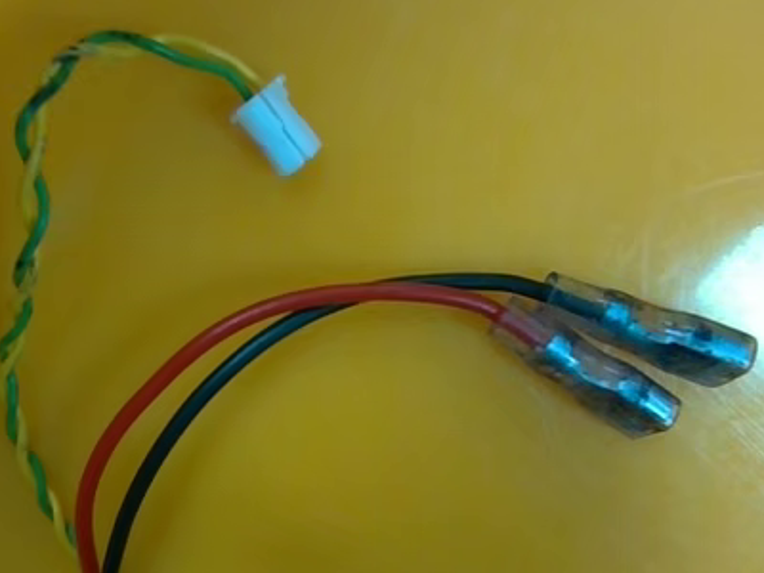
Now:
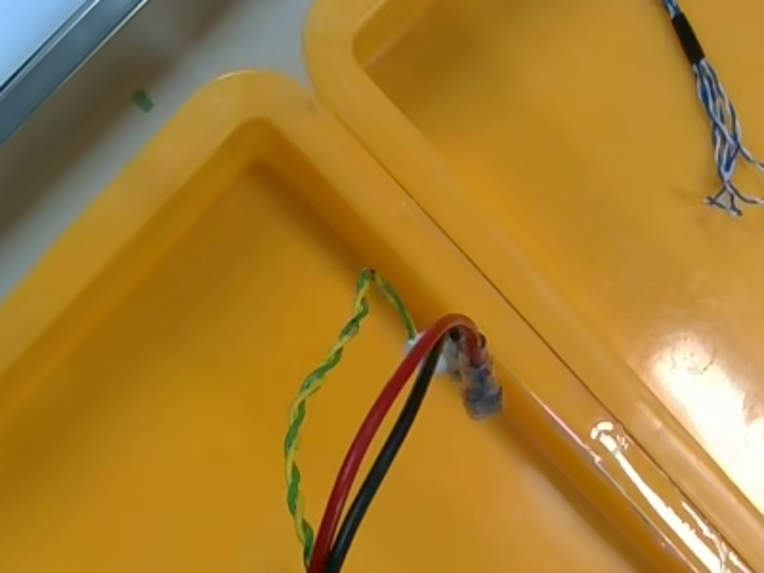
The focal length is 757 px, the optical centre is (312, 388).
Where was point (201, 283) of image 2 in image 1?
out of view
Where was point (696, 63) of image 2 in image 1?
out of view
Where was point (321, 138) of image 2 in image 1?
out of view
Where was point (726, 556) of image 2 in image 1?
out of view
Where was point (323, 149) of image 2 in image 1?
out of view
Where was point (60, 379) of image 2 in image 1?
out of view
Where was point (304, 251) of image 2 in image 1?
out of view
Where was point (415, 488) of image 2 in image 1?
out of view
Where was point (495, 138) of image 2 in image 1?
out of view
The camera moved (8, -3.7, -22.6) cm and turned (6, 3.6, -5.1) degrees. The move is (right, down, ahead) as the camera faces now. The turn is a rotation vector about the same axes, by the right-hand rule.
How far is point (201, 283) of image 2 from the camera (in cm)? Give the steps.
Match in image 1: out of view, so can't triangulate
Depth by eye ≈ 29.8 cm
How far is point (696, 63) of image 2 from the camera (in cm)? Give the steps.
Match in image 1: out of view, so can't triangulate
Depth by eye ≈ 28.8 cm
